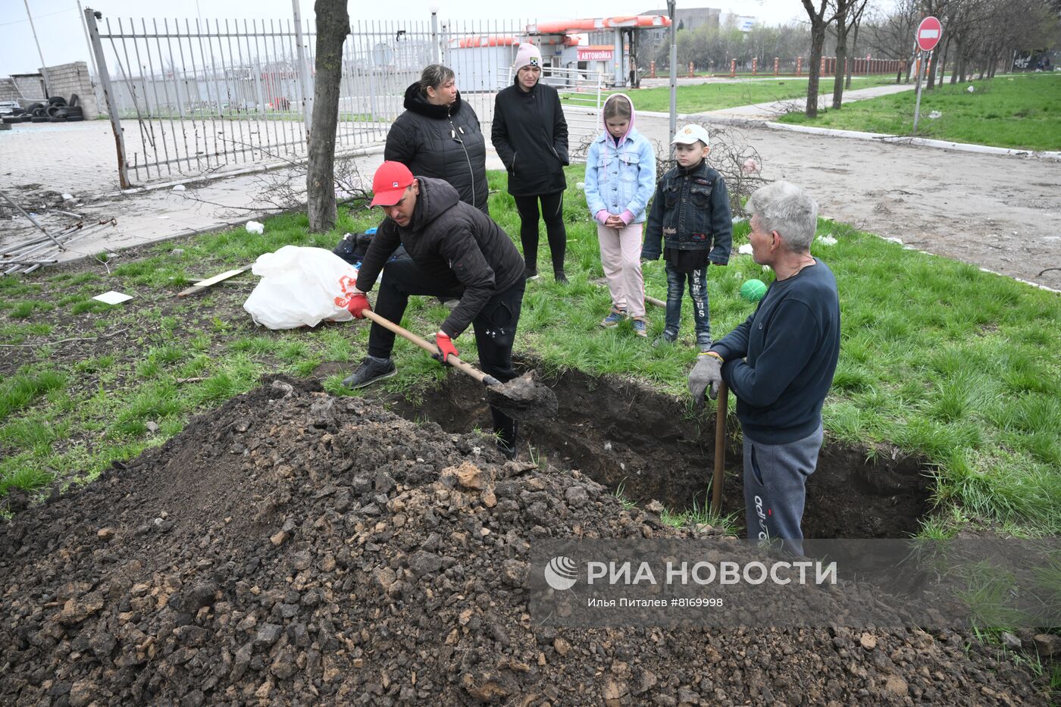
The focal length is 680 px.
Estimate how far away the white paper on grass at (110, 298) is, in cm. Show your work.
Endpoints: (93, 299), (132, 296)
Real span: about 37.8 cm
Span in pixels = sqrt((132 - 93)^2 + (299 - 296)^2) = 39 px
Distance = focal length * real span / span in pixels = 680 * 37.8 / 39 = 659.1 cm
